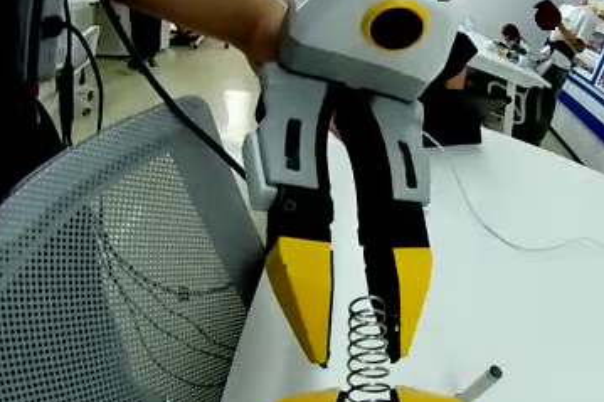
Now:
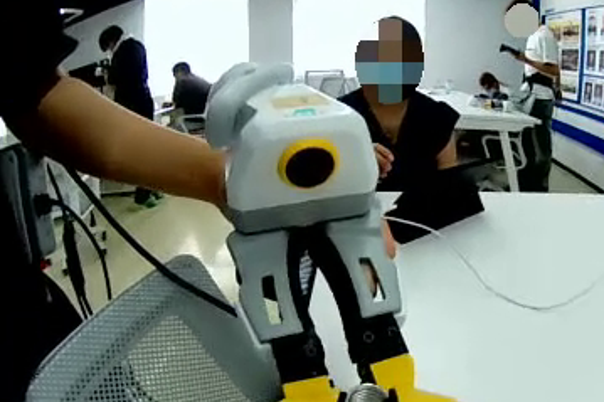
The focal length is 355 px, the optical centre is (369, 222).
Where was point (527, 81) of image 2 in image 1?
[549, 45]
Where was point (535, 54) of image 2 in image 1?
[571, 26]
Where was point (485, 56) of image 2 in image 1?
[515, 9]
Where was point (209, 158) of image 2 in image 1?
[245, 5]
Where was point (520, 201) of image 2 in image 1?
[516, 146]
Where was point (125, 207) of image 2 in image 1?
[117, 70]
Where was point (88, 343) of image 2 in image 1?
[69, 170]
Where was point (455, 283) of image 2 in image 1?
[442, 200]
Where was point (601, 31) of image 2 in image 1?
out of view
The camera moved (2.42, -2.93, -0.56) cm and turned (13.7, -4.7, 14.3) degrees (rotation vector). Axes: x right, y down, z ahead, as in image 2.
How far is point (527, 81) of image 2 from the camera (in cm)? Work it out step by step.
Same point in image 1: (549, 45)
Lens distortion: too large to triangulate
Estimated depth: about 231.8 cm
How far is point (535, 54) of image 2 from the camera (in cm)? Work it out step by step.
Same point in image 1: (571, 26)
Lens distortion: too large to triangulate
Estimated depth: about 231.6 cm
